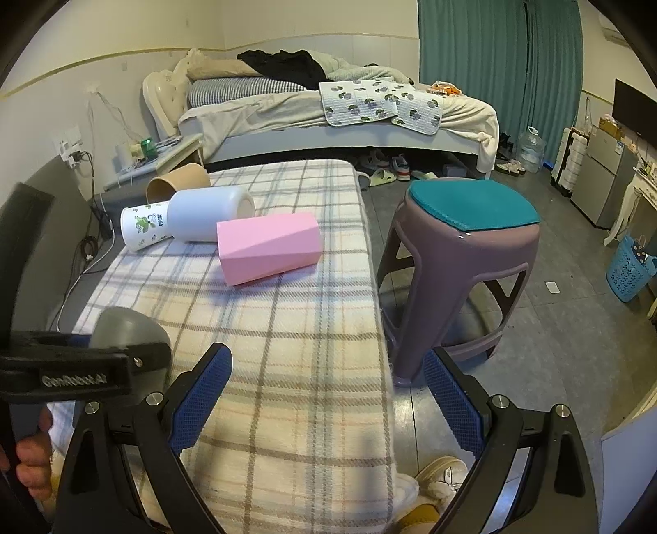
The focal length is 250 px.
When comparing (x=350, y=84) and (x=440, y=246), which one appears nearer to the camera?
(x=440, y=246)

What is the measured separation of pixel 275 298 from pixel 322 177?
273 mm

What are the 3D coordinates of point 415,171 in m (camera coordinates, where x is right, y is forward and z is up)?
(0.581, 1.519, 0.694)

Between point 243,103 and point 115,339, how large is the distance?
4.895 feet

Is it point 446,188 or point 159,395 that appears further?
point 446,188

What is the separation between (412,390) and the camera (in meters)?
0.645

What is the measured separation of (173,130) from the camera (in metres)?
1.172

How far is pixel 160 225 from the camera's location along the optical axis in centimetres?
29.5

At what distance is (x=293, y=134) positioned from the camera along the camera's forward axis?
122.7 cm

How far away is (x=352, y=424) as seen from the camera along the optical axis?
0.152 metres

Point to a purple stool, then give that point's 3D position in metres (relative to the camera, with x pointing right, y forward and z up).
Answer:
(460,262), at (0.229, 0.395, 0.023)

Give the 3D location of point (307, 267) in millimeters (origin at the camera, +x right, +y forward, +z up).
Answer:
(-21, 264, 9)

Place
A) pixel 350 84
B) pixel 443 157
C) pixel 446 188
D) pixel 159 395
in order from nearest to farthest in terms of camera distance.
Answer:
pixel 159 395 → pixel 446 188 → pixel 350 84 → pixel 443 157

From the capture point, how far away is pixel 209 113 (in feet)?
3.727

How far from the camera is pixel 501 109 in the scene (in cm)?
210.7

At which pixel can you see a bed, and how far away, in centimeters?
(274, 113), 116.8 centimeters

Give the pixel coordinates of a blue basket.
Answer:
[628,266]

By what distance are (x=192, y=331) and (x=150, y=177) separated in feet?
3.336

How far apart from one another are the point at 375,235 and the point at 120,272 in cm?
100.9

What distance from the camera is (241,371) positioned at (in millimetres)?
185
